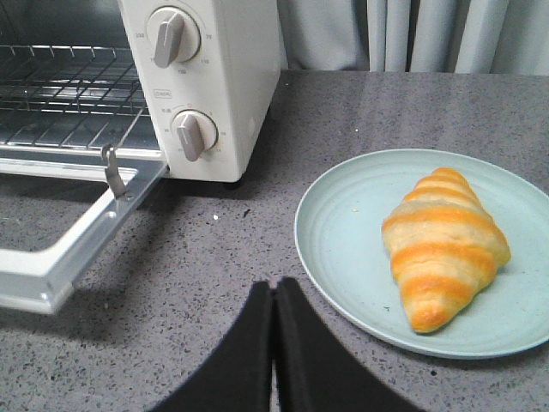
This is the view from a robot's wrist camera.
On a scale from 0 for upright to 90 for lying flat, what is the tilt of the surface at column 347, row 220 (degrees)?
88
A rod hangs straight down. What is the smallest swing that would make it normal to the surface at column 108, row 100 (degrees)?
5
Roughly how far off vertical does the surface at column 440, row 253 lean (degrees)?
69
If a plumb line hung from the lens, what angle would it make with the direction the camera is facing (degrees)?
48
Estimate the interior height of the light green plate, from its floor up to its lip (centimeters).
2.2
